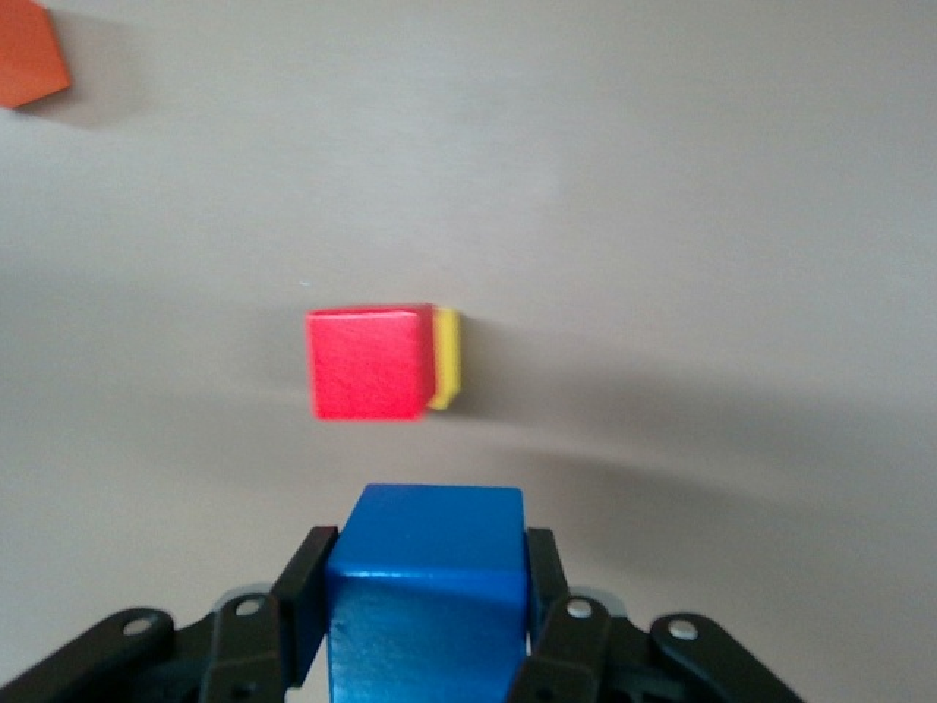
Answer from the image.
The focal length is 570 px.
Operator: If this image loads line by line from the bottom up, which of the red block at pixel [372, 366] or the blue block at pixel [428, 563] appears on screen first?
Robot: The blue block
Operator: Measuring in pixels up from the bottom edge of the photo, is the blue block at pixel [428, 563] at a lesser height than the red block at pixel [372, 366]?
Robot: Yes
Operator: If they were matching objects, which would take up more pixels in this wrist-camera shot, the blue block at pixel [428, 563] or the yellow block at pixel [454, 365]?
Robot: The blue block
